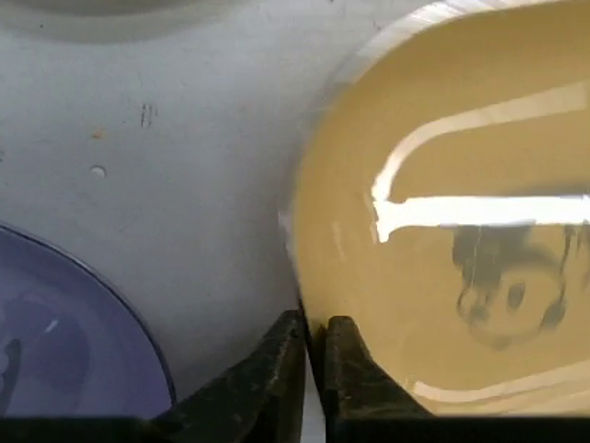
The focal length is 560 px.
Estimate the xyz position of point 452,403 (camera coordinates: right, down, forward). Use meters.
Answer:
(0.049, 0.057, 0.168)

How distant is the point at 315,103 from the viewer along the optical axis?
0.156 m

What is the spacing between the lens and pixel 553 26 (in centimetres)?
14.6

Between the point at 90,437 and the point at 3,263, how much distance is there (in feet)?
0.458

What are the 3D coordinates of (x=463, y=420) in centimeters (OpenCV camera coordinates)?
(1.0, 1.2, 3.3)

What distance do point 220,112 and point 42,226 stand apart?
0.189 ft

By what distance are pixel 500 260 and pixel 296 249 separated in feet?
0.199

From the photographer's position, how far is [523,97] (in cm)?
15.2

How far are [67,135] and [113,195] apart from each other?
1.9 cm

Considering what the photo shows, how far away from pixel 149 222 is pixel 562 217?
11.9 centimetres

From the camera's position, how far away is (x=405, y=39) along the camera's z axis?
15.1 centimetres

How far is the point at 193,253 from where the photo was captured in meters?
0.162

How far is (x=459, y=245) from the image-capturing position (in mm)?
159

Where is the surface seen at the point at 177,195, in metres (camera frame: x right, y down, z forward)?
(-0.032, -0.007, 0.158)

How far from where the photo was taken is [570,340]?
0.167 m

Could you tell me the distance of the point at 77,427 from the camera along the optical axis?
0.035 metres

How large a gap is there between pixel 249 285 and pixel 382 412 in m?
0.090

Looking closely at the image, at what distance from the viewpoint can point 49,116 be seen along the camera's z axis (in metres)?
0.151
